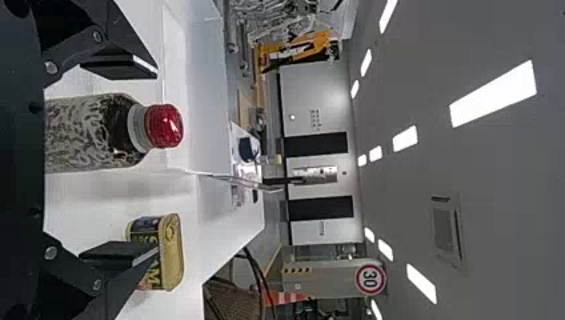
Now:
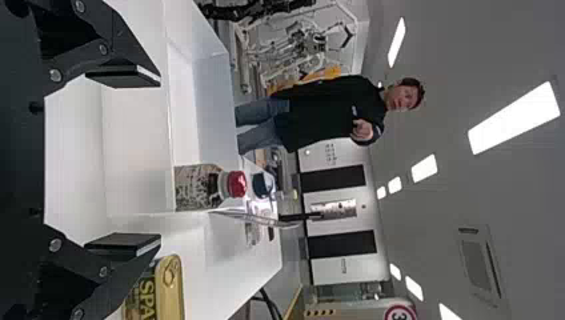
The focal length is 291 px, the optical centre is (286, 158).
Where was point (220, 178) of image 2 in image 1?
moved
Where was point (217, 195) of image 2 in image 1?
moved
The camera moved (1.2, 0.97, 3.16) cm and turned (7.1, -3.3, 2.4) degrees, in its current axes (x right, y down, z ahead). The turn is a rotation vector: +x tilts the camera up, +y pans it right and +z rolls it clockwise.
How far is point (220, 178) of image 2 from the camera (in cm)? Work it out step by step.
Match in image 1: it moved, so can't triangulate
Depth ≈ 39.7 cm
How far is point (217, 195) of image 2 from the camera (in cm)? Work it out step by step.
Match in image 1: it moved, so can't triangulate
Depth ≈ 39.3 cm
